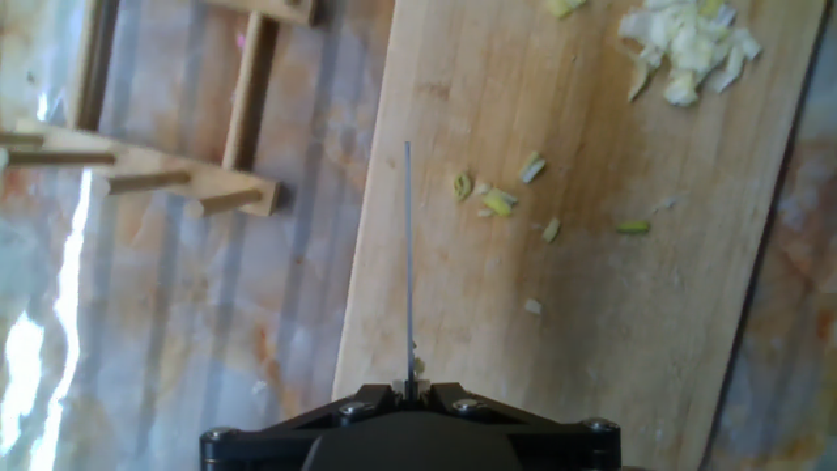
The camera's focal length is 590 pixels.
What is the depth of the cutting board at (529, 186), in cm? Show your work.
Real size: about 23.4 cm
Opposite edges: (373, 150), (759, 240)
Size in pixels = sqrt((759 - 373)^2 + (240 - 150)^2) = 396 px
Distance = focal length * real size / size in pixels = 590 * 23.4 / 396 = 34.9 cm
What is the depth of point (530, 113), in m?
0.34
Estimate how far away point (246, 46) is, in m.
0.35
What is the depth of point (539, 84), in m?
0.34
